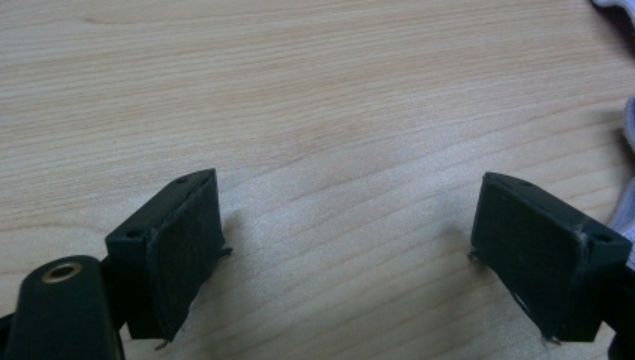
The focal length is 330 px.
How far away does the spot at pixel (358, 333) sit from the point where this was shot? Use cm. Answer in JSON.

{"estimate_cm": 8.9}

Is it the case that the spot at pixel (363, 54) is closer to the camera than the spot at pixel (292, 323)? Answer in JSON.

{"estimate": false}

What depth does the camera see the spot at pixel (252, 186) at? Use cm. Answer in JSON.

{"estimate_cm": 10.9}

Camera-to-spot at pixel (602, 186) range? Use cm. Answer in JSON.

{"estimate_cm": 10.9}

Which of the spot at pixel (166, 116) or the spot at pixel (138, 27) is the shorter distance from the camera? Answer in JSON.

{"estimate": "spot at pixel (166, 116)"}

